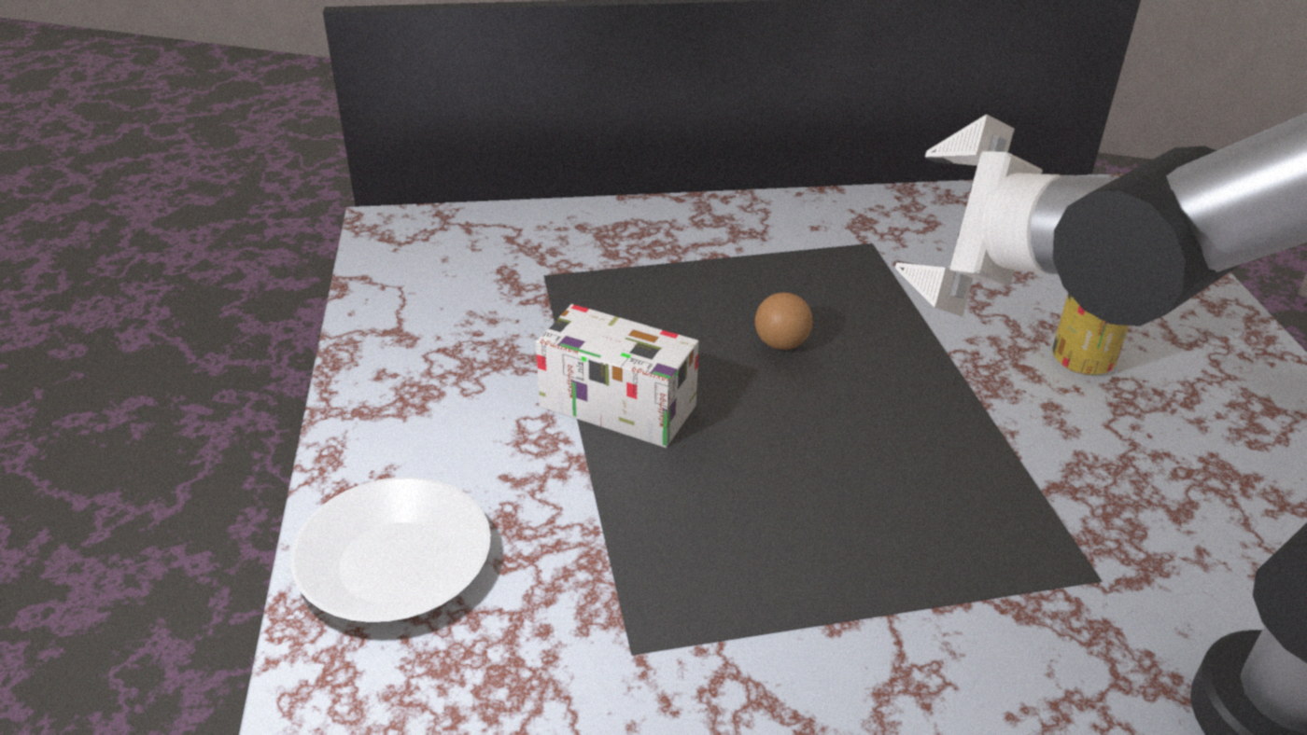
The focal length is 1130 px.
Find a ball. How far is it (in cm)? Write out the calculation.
Position in the image: (783, 321)
Opposite edges: (755, 321), (811, 321)
Span in the image = 811 - 755 = 56 px
Actual span: about 5.4 cm
Depth = focal length * actual span / span in the image = 1130 * 5.4 / 56 = 109.0 cm
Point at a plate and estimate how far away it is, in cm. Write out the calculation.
Position in the image: (390, 549)
Opposite edges: (292, 574), (487, 525)
Span in the image = sqrt((487 - 292)^2 + (574 - 525)^2) = 201 px
Actual span: about 15.3 cm
Depth = focal length * actual span / span in the image = 1130 * 15.3 / 201 = 86.0 cm
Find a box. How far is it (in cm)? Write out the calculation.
Position in the image: (618, 374)
Opposite edges: (537, 352), (695, 397)
Span in the image = sqrt((695 - 537)^2 + (397 - 352)^2) = 164 px
Actual span: about 15.0 cm
Depth = focal length * actual span / span in the image = 1130 * 15.0 / 164 = 103.4 cm
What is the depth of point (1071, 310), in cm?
107.9
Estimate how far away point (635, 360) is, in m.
0.986
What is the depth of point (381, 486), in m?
0.939
